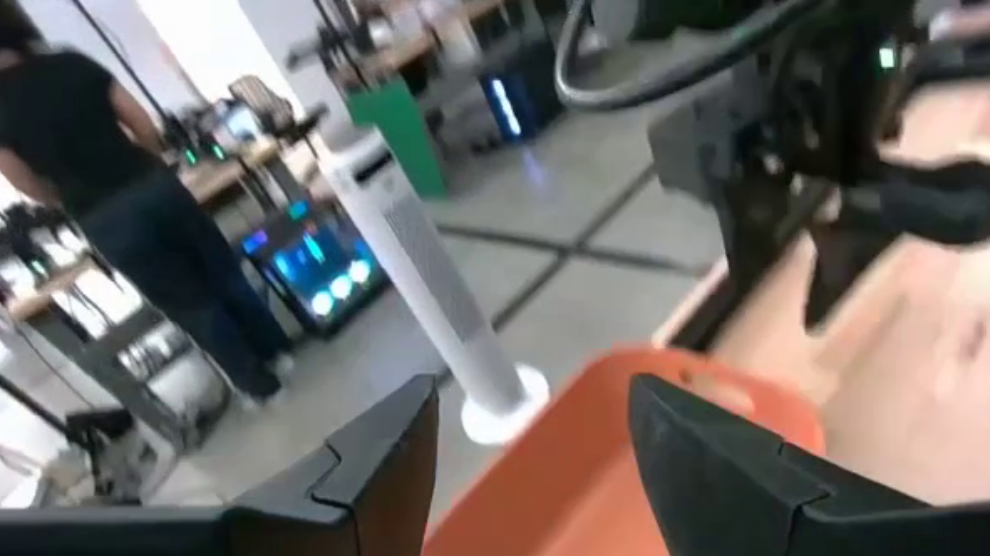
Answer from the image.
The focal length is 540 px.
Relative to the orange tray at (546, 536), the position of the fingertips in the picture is higher.
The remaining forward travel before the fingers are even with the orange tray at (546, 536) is 186 mm.
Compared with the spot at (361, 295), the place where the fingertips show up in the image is lower.
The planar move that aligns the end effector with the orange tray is 32 mm right and 208 mm down.
